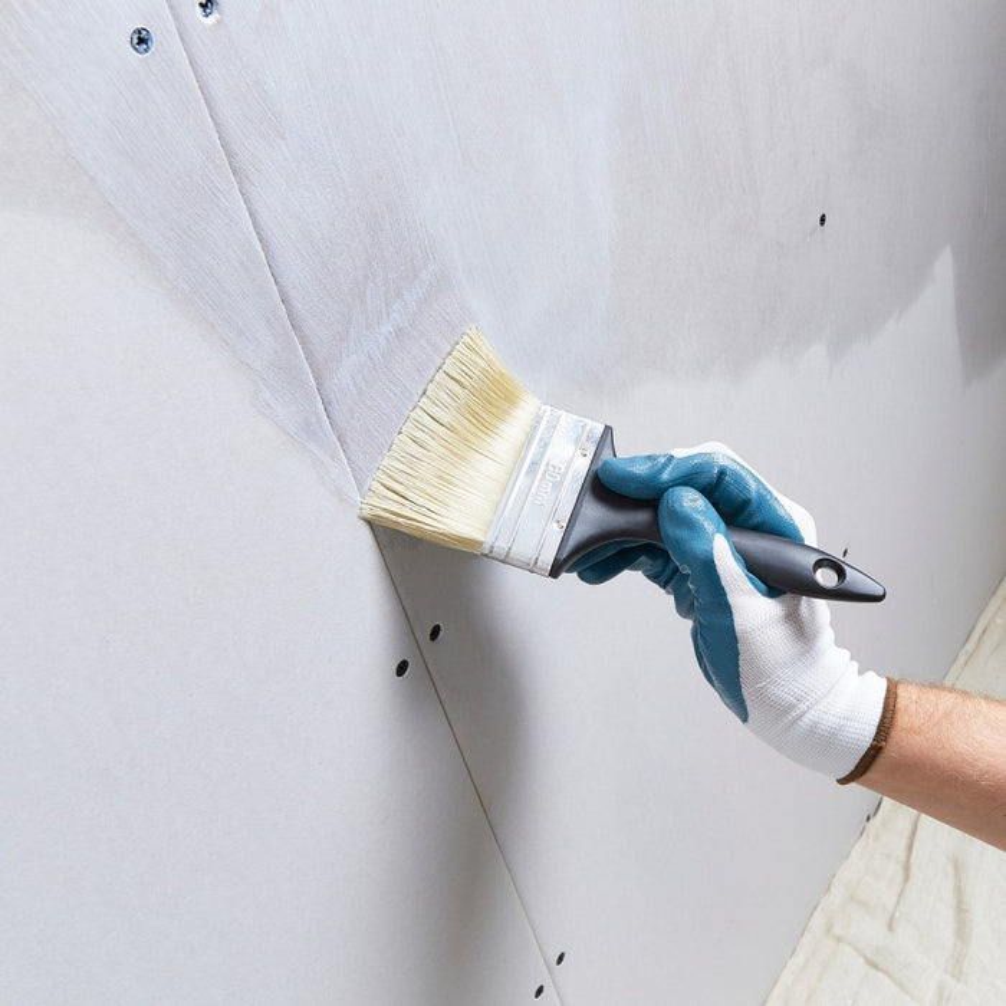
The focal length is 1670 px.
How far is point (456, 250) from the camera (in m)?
0.79
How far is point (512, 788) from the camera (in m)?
0.90
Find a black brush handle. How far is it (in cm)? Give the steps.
Position in the image: (750, 545)
Edge pixels: (575, 508), (885, 591)
Size in the image = sqrt((885 - 575)^2 + (591 - 508)^2) = 321 px
Actual size: about 15.2 cm
Distance = focal length * actual size / size in the image = 1670 * 15.2 / 321 = 79.1 cm
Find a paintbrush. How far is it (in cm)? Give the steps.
Position in the image: (541, 485)
Edge pixels: (398, 437), (881, 597)
Size in the image = sqrt((881 - 398)^2 + (597 - 437)^2) = 509 px
Actual size: about 23.9 cm
Distance = focal length * actual size / size in the image = 1670 * 23.9 / 509 = 78.4 cm
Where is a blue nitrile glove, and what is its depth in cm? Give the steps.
Position in the image: (740, 608)
Edge pixels: (645, 456), (852, 766)
Size in the image = sqrt((852 - 645)^2 + (766 - 456)^2) = 373 px
Actual size: about 18.7 cm
Distance = focal length * actual size / size in the image = 1670 * 18.7 / 373 = 83.7 cm
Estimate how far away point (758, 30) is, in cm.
95.3
